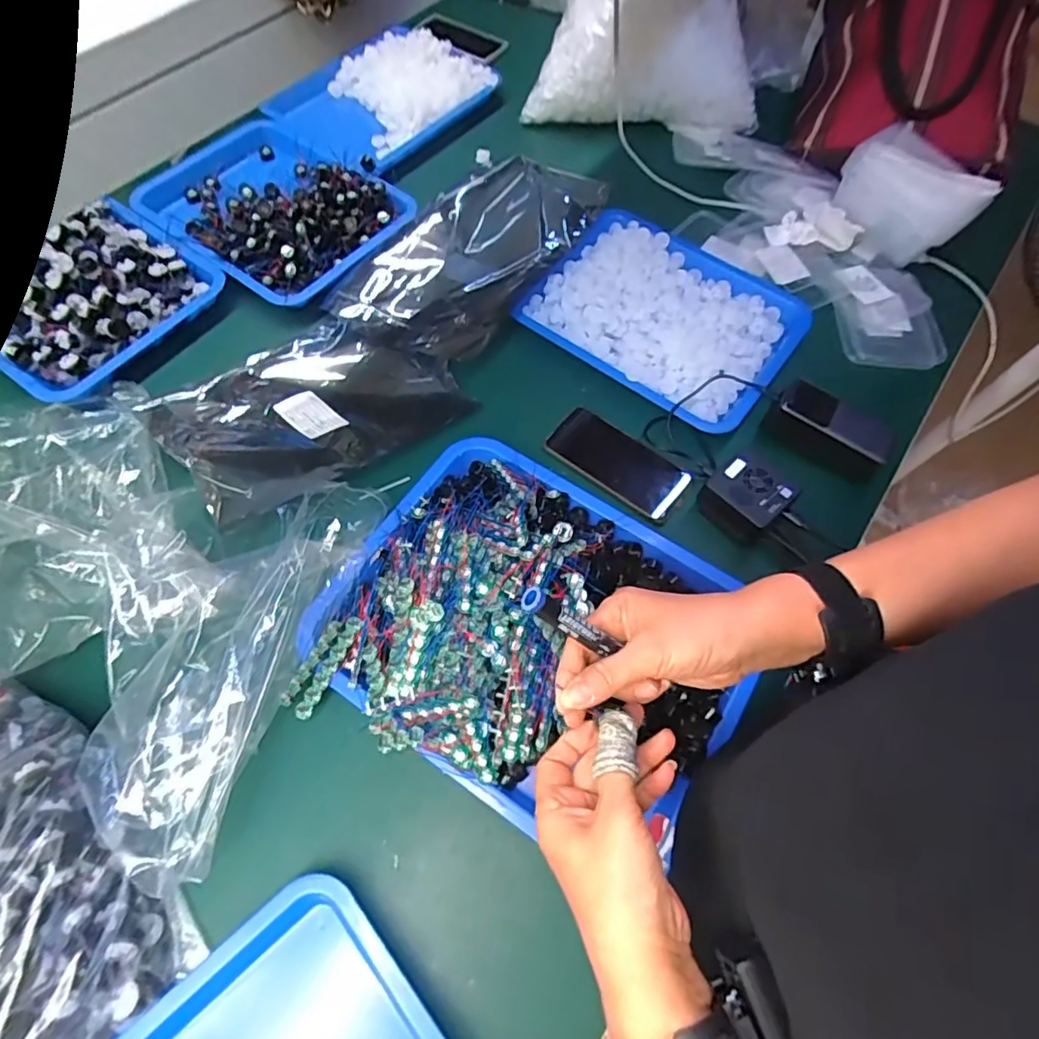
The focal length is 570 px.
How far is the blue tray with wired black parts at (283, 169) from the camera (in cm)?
74.2
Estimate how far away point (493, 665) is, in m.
0.481
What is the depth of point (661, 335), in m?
0.701
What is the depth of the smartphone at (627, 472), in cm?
64.6
